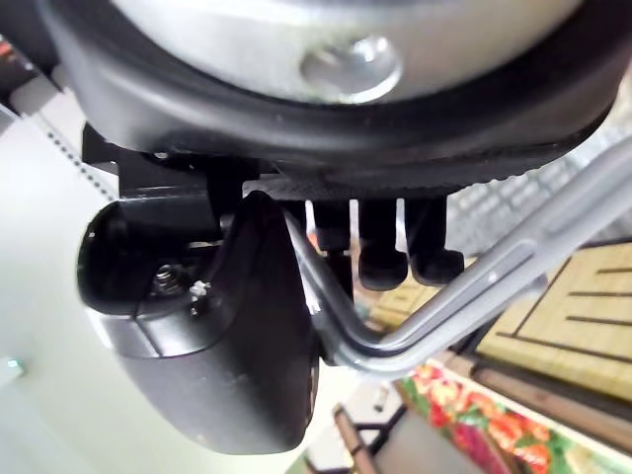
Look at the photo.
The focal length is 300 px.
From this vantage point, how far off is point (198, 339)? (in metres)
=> 0.052 metres
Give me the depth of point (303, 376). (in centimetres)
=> 8.6 centimetres
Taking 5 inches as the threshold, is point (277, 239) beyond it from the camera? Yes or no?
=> No
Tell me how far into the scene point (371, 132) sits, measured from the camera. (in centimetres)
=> 4.7 centimetres
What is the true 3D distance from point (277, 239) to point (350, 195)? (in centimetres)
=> 2.9 centimetres
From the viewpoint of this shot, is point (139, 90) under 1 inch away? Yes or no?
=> No
